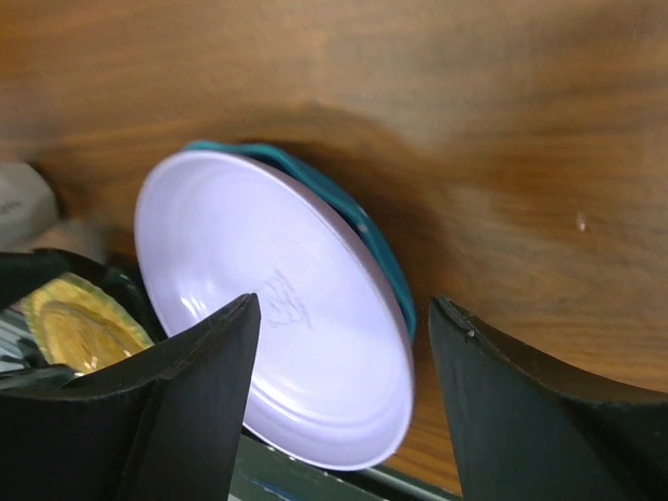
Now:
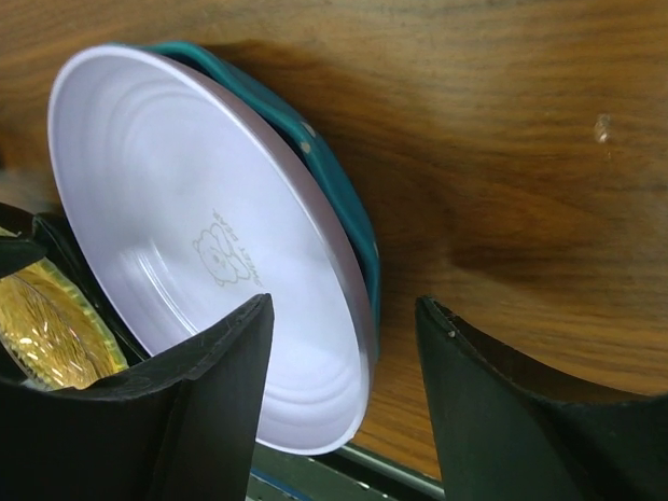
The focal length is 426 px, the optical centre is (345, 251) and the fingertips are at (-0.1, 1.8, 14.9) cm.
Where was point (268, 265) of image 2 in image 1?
[320, 312]
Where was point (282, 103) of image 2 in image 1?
[343, 193]
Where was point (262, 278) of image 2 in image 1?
[313, 322]
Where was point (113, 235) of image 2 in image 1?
[179, 285]
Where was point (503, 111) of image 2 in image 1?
[509, 204]
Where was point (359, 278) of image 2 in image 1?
[400, 315]
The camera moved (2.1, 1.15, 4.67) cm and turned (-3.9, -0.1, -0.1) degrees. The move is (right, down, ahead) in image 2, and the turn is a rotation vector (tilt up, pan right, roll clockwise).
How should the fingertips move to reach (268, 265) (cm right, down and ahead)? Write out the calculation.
Match in image 1: (320, 312)
Lens distortion: small
Corrected for the turn = (320, 312) rotated by (3.9, 0.1, 0.1) degrees = (321, 283)
Parallax in x = 321 - 268 = 53 px
Pixels from centre = 321 - 345 = -24 px
Depth = (focal length * move right - pixels from centre * move ahead) / parallax = (426 * 2.1 - (-24) * 4.67) / 53 = (894.6 - (-112.08)) / 53 = 1006.68 / 53 = 19.0 cm
Right of the camera = (x - centre x) * depth / focal length = (268 - 345) * 19.0 / 426 = -3.4 cm
Down from the camera = (y - centre y) * depth / focal length = (265 - 251) * 19.0 / 426 = 0.6 cm
Offset = (right, down, depth) - fingertips = (-3.4, 0.6, 19.0) - (-0.1, 1.8, 14.9) = (-3.3, -1.2, 4.1) cm
Between the fingers? no
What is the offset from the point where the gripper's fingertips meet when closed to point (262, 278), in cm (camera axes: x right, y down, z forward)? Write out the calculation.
Match in image 1: (313, 322)
Lens distortion: small
Corrected for the turn = (313, 322) rotated by (3.9, 0.1, 0.1) degrees = (314, 292)
Parallax in x = 314 - 262 = 52 px
Pixels from centre = 314 - 345 = -31 px
Depth = (focal length * move right - pixels from centre * move ahead) / parallax = (426 * 2.1 - (-31) * 4.67) / 52 = (894.6 - (-144.77)) / 52 = 1039.37 / 52 = 20.0 cm
Right of the camera = (x - centre x) * depth / focal length = (262 - 345) * 20.0 / 426 = -3.9 cm
Down from the camera = (y - centre y) * depth / focal length = (278 - 251) * 20.0 / 426 = 1.3 cm
Offset = (right, down, depth) - fingertips = (-3.9, 1.3, 20.0) - (-0.1, 1.8, 14.9) = (-3.8, -0.5, 5.1) cm
Between the fingers? no
